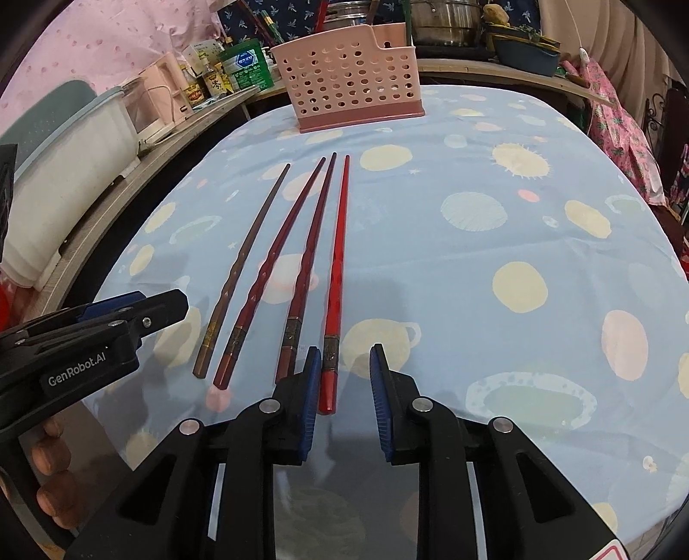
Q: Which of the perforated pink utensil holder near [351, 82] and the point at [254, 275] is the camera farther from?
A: the perforated pink utensil holder near [351, 82]
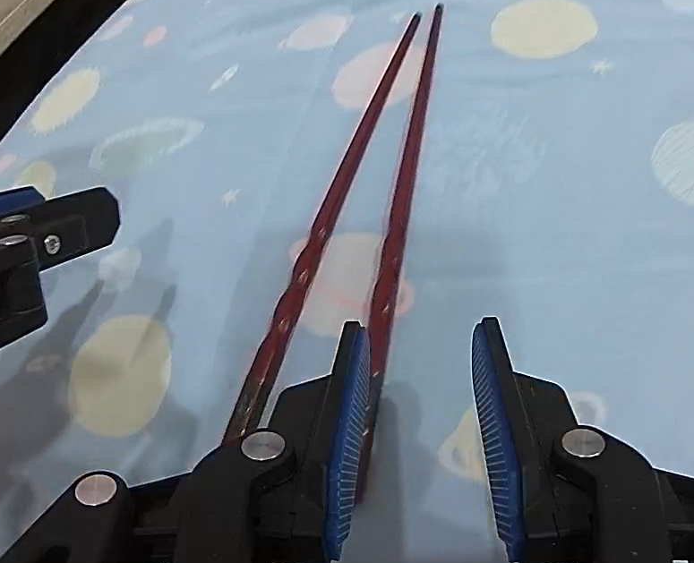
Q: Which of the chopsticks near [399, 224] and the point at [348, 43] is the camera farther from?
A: the point at [348, 43]
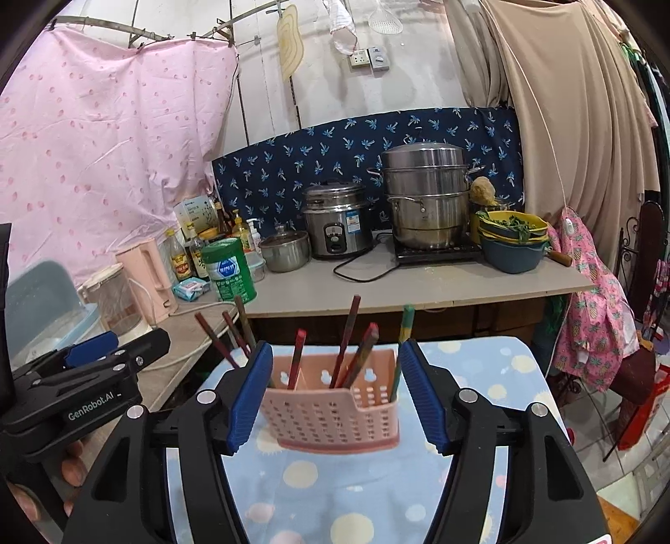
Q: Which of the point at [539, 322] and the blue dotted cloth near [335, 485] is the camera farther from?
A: the point at [539, 322]
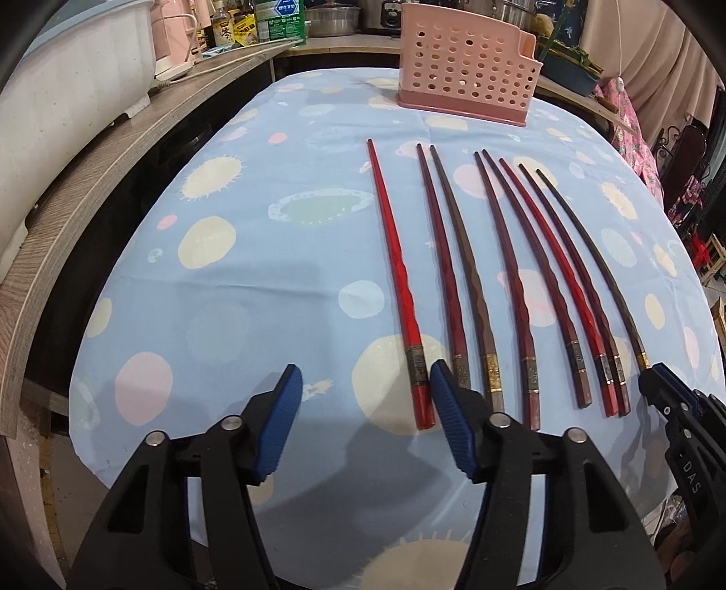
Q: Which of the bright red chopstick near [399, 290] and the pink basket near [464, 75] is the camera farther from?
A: the pink basket
